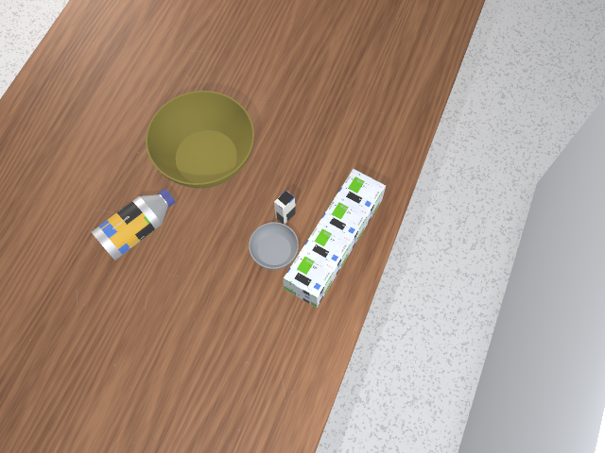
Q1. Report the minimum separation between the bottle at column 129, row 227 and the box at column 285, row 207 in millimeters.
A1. 171

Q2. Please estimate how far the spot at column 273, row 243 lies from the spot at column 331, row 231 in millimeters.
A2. 111

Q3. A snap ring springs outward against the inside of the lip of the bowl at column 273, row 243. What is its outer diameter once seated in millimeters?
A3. 78

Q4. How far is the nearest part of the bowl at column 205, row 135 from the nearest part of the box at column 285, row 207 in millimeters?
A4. 82

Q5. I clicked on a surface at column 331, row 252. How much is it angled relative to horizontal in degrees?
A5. 0

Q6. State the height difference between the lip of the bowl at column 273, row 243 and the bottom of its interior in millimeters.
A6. 21

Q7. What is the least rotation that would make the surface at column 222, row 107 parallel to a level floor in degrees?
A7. 68

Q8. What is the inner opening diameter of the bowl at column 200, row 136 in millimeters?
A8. 177

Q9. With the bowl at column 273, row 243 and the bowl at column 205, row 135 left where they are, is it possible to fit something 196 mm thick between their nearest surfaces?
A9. no

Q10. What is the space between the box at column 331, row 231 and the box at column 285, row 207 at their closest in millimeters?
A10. 54

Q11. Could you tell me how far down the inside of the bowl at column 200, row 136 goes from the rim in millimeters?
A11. 72

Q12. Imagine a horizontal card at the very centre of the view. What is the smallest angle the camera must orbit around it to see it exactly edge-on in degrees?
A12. 68

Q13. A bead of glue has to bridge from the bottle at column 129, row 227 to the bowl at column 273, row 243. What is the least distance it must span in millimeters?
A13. 144

